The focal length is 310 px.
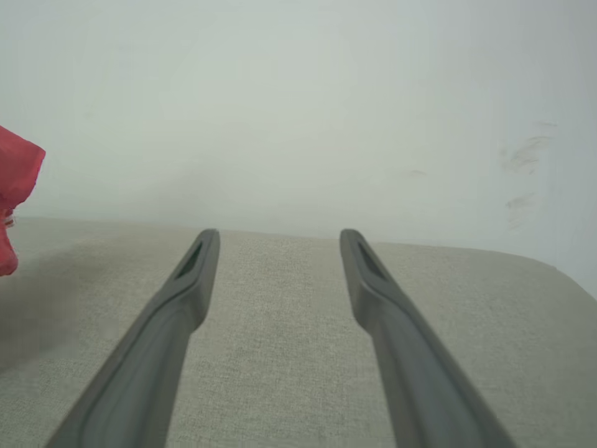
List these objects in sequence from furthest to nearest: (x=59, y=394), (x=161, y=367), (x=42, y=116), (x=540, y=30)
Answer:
(x=42, y=116) > (x=540, y=30) > (x=59, y=394) > (x=161, y=367)

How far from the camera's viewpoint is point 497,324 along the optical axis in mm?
331

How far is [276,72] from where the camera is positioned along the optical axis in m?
0.521

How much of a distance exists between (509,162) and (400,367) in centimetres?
62.1

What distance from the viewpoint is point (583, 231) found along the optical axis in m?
0.605

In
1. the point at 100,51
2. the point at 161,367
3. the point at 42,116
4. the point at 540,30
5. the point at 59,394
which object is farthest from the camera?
the point at 42,116

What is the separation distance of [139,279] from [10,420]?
175 millimetres

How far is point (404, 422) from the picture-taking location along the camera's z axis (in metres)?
0.064

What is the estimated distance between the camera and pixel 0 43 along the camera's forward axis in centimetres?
52.7

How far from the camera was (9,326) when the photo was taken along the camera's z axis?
0.923 ft

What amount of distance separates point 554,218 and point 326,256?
0.484m

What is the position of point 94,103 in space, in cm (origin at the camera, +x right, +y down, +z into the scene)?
(-40.7, -24.1, 56.8)

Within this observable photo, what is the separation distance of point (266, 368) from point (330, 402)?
0.196 ft

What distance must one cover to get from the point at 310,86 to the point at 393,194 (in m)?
0.257

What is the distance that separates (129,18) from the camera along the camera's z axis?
0.497 meters

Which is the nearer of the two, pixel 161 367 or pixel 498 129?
pixel 161 367

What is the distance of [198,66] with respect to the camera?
525mm

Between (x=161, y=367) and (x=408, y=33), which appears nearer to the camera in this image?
(x=161, y=367)

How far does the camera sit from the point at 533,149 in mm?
546

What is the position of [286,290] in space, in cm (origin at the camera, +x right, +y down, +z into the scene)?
(-1.5, 7.7, 35.3)

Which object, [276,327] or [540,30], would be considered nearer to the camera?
[276,327]

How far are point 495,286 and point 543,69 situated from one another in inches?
14.58

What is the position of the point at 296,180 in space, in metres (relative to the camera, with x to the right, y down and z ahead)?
(-0.004, -0.087, 0.607)
